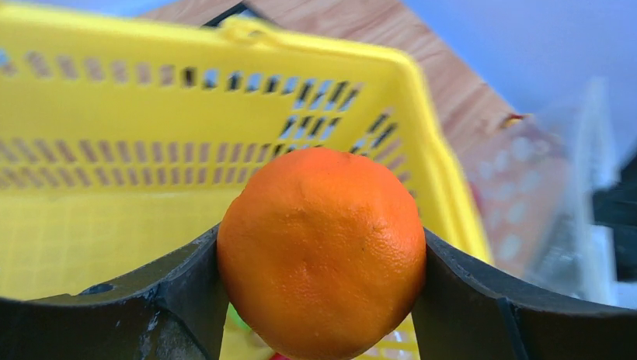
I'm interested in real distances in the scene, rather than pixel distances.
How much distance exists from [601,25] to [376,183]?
73.7 centimetres

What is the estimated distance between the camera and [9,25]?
0.204 meters

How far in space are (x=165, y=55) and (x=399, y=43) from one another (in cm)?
54.4

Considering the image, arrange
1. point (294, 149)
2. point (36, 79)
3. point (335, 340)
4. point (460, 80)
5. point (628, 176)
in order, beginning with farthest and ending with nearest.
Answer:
1. point (460, 80)
2. point (294, 149)
3. point (628, 176)
4. point (36, 79)
5. point (335, 340)

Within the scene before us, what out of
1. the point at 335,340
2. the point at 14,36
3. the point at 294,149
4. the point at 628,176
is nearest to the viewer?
the point at 335,340

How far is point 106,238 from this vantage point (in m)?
0.371

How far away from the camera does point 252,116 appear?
1.033ft

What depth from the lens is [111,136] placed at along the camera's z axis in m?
0.309

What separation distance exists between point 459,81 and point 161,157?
589 mm

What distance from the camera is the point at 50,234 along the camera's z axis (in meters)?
0.357

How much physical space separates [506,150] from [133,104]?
2.083ft

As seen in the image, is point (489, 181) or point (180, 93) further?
point (489, 181)

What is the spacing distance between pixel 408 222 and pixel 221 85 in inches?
8.54

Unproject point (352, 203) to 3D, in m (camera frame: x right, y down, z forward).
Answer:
(0.010, 0.007, 0.099)

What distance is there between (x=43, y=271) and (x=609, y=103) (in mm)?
938

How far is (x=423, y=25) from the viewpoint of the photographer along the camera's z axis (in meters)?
0.722

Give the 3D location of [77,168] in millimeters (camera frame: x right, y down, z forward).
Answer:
(-245, -11, 342)

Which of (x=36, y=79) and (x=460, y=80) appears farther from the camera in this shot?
(x=460, y=80)

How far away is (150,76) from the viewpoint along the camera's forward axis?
266 mm

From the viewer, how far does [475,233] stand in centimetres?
23.6

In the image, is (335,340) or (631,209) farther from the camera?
(631,209)

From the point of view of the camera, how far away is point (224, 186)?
42.6 centimetres

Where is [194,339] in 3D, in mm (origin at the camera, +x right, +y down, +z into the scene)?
(-35, 45, 93)
